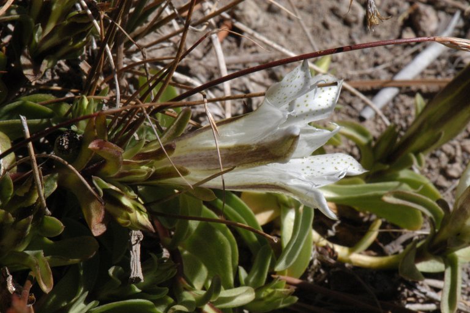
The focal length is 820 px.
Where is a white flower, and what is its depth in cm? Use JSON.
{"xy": [273, 144], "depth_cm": 14.9}
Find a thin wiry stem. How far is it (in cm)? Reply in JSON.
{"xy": [216, 221], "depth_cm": 16.3}
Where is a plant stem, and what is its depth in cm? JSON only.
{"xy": [300, 59], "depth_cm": 15.5}
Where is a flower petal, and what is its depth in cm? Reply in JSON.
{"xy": [287, 177], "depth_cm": 15.5}
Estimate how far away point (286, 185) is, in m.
0.15
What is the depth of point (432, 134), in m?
0.21
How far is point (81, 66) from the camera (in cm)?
19.7
